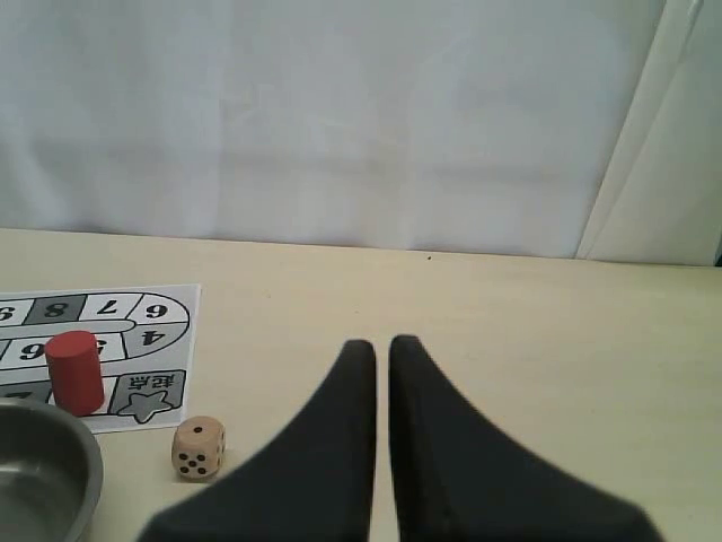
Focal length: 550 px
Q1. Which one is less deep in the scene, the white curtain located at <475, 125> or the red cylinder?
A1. red cylinder

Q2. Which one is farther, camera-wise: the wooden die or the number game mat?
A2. number game mat

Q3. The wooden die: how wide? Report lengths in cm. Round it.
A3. 3

